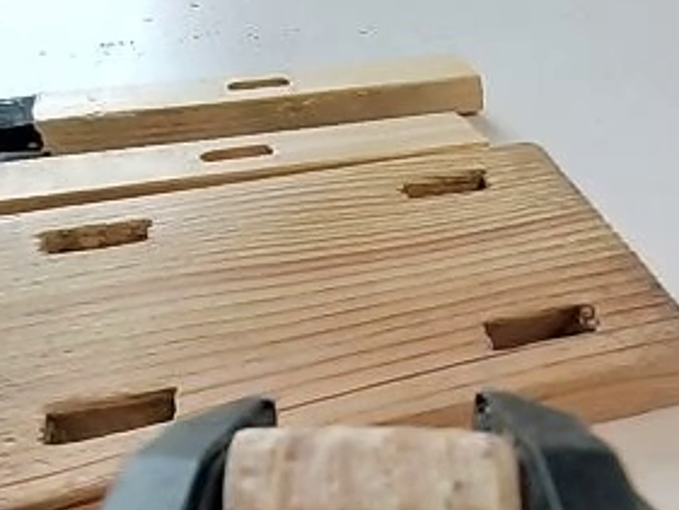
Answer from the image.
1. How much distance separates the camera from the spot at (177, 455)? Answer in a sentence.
The distance between the lens and the spot at (177, 455) is 7.6 cm.
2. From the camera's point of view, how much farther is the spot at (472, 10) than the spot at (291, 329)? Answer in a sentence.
The front-to-back separation from the spot at (291, 329) back to the spot at (472, 10) is 26.4 cm.
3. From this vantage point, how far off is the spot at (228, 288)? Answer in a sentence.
Seen from the camera, the spot at (228, 288) lies at a depth of 24.6 cm.
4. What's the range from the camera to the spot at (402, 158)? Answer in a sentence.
The range from the camera to the spot at (402, 158) is 31.1 cm.
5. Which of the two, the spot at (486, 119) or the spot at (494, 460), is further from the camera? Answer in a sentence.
From the camera's viewpoint, the farther of the spot at (486, 119) and the spot at (494, 460) is the spot at (486, 119).
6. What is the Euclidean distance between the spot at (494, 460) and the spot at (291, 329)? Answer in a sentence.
A straight line from the spot at (494, 460) to the spot at (291, 329) would be 15.9 cm long.
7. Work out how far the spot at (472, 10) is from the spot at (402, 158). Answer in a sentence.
The spot at (472, 10) and the spot at (402, 158) sit about 22.3 cm from each other.
